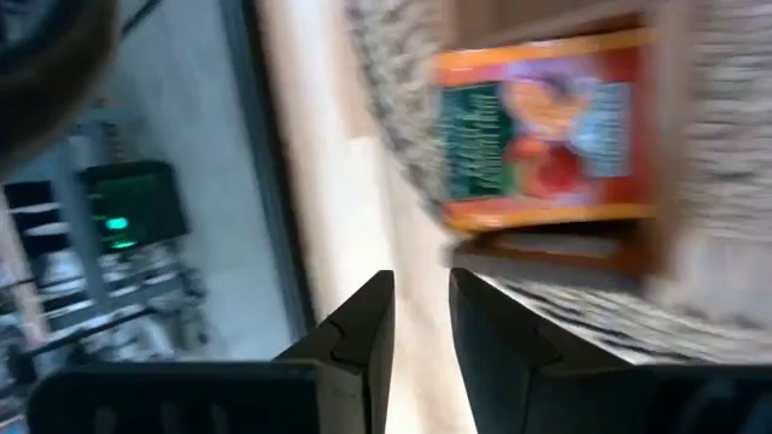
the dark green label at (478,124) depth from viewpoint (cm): 15
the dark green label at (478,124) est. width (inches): 1
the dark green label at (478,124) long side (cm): 4
